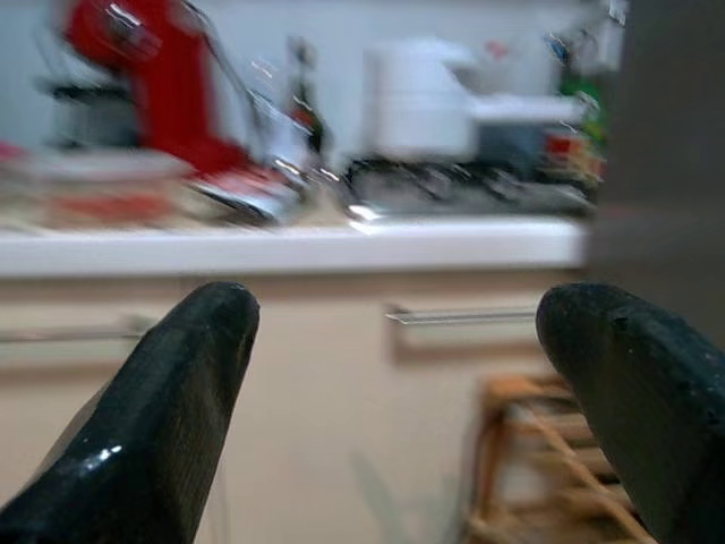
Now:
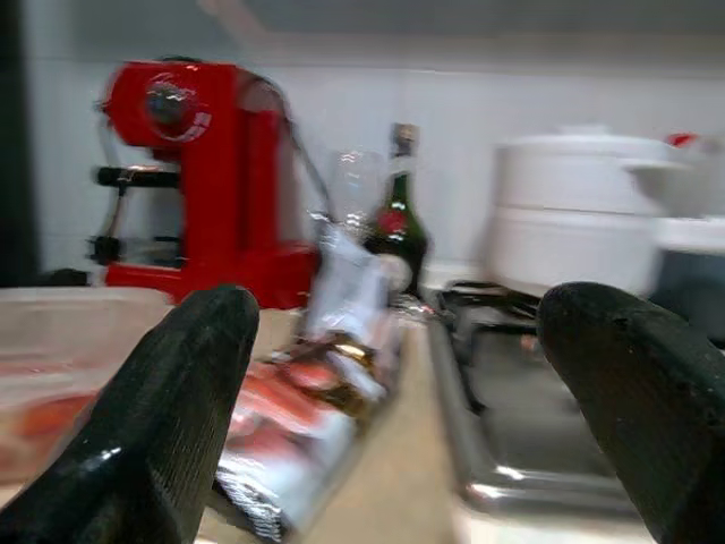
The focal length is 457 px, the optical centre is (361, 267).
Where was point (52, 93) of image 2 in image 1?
out of view
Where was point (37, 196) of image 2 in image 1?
out of view
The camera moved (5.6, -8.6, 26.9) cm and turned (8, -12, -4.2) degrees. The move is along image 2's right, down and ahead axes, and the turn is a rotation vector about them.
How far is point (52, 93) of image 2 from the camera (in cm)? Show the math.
In image 1: out of view, so can't triangulate
Depth by eye ≈ 78.3 cm
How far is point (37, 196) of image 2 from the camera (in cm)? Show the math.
In image 1: out of view, so can't triangulate
Depth by eye ≈ 78.3 cm
